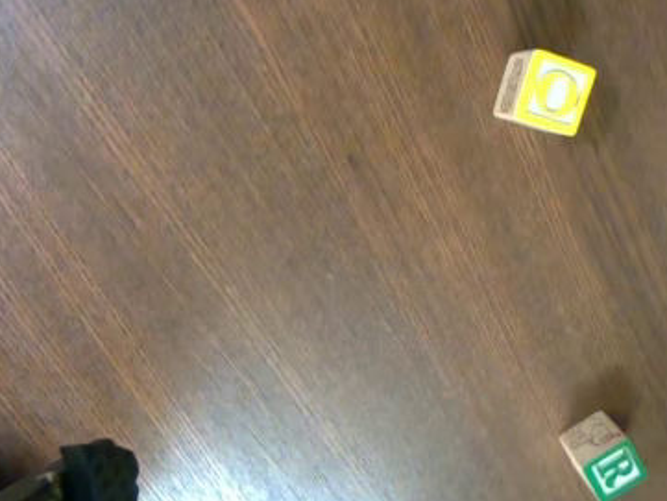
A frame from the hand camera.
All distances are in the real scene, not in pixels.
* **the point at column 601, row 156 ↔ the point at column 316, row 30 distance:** 0.151m.
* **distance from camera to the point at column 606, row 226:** 0.296m.
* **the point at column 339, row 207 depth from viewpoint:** 0.287m.
